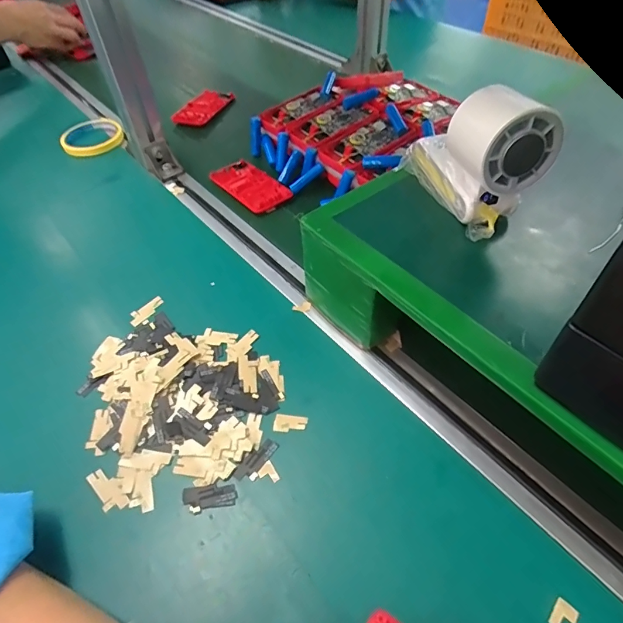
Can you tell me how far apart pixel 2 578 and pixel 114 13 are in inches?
20.15

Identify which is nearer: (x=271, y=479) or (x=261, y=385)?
(x=271, y=479)

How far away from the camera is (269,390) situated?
0.380 meters

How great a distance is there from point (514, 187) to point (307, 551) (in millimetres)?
303

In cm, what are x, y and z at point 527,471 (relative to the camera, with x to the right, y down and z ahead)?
(16.7, 12.4, 33.1)

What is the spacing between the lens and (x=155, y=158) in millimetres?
589

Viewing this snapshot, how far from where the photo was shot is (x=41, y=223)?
84.4 centimetres

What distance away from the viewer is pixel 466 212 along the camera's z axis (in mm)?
341

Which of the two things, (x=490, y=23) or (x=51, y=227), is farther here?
(x=490, y=23)

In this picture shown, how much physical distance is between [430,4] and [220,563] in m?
1.315

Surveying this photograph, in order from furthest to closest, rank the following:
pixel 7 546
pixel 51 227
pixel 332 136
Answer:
1. pixel 51 227
2. pixel 332 136
3. pixel 7 546

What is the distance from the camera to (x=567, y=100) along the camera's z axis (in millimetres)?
507

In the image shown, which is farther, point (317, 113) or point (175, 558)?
point (317, 113)

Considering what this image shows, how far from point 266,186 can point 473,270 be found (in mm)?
315

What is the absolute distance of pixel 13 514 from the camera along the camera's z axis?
28.1 centimetres

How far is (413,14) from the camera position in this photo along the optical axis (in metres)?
1.084

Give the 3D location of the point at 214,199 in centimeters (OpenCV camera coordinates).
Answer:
(-12.8, -14.6, 56.1)

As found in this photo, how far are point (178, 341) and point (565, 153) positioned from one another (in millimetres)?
414

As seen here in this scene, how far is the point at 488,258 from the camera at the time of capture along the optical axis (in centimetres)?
35.2

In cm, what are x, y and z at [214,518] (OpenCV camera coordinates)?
(-7.2, 15.4, 31.8)

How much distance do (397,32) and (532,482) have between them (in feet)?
3.826

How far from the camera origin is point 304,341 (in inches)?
16.34

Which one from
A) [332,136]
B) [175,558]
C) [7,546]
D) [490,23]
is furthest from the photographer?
[490,23]
